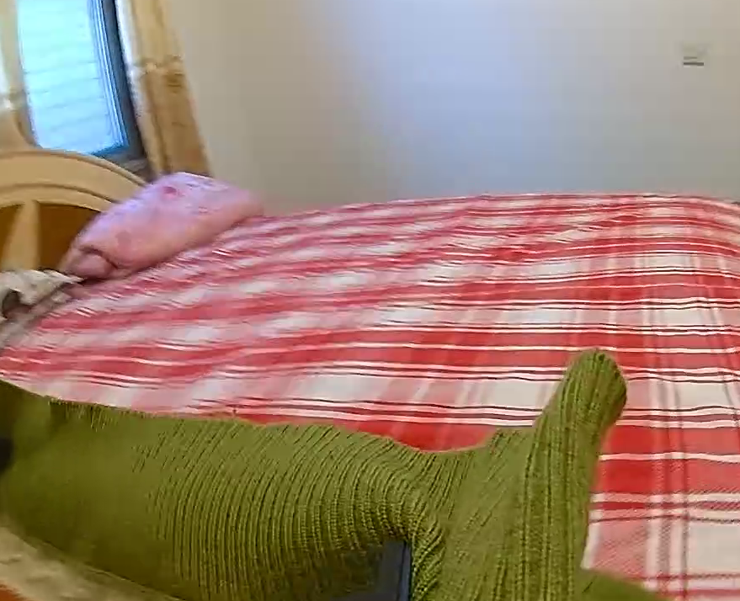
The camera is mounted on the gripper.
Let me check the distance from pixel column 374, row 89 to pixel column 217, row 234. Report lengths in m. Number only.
1.06
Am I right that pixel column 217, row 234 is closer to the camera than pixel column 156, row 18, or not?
yep
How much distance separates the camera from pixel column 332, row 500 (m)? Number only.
0.13
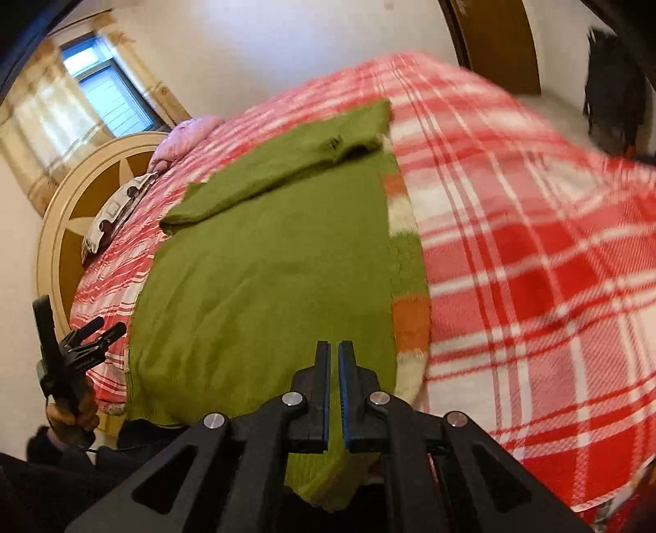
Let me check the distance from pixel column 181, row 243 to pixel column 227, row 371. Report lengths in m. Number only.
0.25
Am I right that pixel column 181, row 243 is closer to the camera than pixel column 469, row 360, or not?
nope
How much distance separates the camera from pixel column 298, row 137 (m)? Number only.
0.40
